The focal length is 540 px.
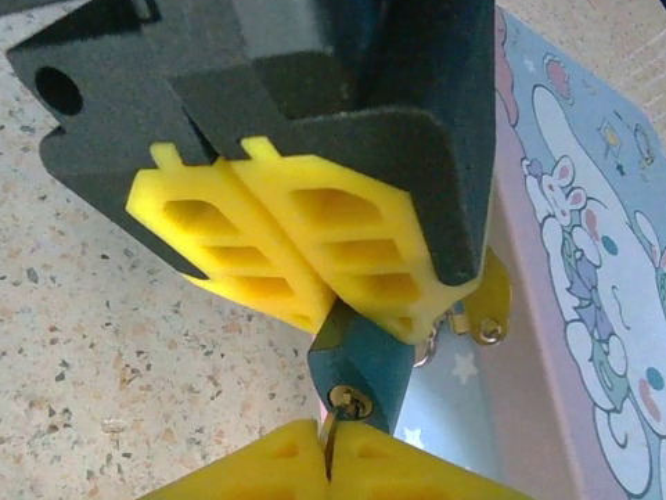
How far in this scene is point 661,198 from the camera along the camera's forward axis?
0.623 ft

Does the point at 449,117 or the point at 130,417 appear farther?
the point at 130,417

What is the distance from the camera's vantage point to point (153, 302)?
162mm

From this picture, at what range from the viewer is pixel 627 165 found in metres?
0.185

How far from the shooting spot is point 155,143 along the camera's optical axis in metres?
0.062

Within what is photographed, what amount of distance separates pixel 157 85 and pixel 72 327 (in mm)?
114

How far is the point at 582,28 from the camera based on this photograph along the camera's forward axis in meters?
0.412

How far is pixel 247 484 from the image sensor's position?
0.072 meters

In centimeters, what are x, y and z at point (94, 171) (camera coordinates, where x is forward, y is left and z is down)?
(6.8, 3.0, -1.0)

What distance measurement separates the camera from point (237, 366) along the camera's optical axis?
168 mm

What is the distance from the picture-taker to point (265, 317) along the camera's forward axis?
0.590ft

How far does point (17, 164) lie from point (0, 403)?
0.069 m

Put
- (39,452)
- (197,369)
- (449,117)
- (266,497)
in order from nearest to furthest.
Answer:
1. (449,117)
2. (266,497)
3. (39,452)
4. (197,369)

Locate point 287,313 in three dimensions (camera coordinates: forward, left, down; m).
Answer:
(0.102, 0.009, 0.012)

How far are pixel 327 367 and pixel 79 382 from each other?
0.281ft

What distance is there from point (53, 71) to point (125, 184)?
0.62 inches

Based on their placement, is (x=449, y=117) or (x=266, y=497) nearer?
(x=449, y=117)

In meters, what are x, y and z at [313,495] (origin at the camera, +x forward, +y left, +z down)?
(0.067, 0.002, 0.031)

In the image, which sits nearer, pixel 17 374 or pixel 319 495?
pixel 319 495

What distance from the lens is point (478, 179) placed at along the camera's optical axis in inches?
2.70

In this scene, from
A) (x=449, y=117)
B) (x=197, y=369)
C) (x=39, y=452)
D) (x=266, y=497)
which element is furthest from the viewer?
(x=197, y=369)

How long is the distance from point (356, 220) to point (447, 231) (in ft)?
0.038

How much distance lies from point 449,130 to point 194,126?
0.027 m
